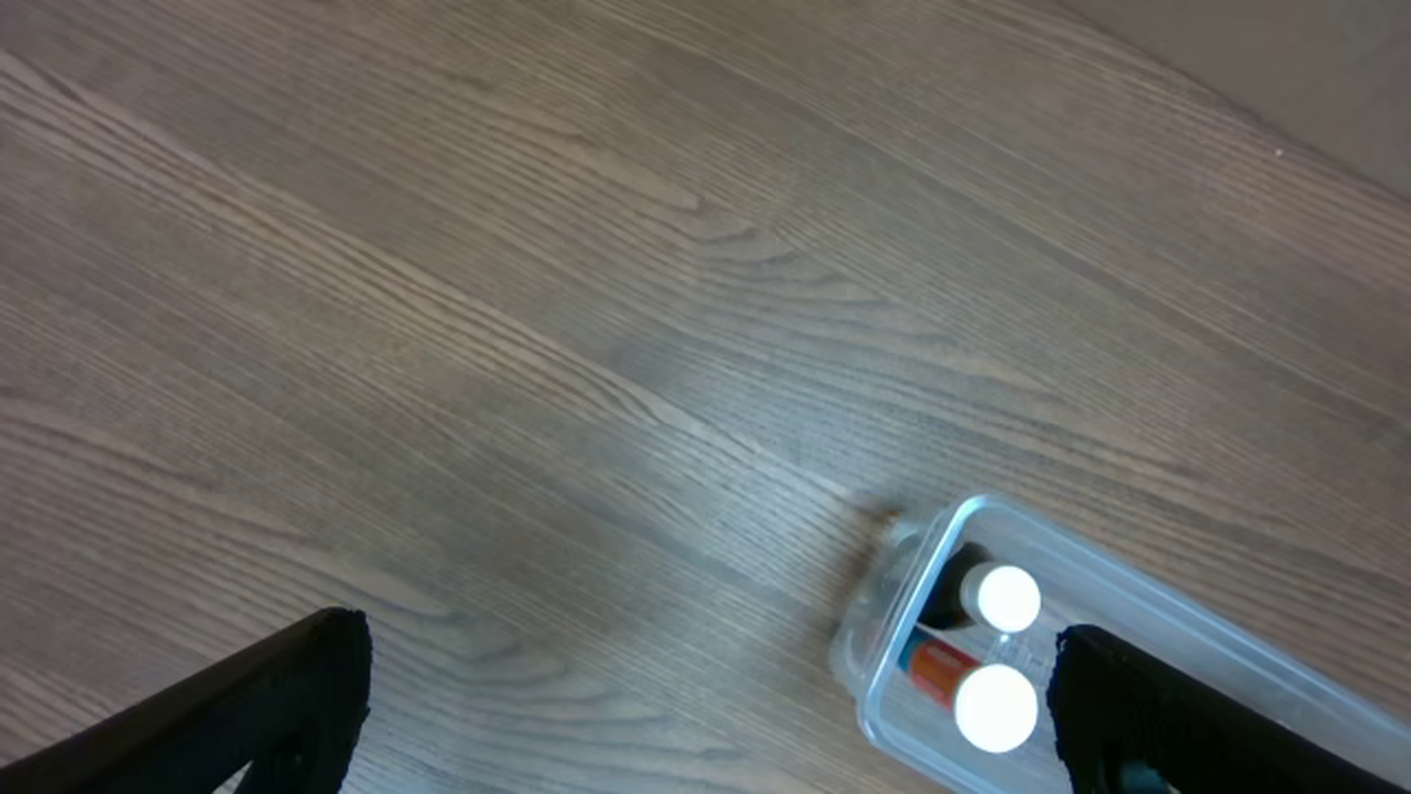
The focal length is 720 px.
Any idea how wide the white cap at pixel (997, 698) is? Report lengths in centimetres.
3.5 centimeters

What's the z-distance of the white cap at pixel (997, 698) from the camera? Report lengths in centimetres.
29.3 centimeters

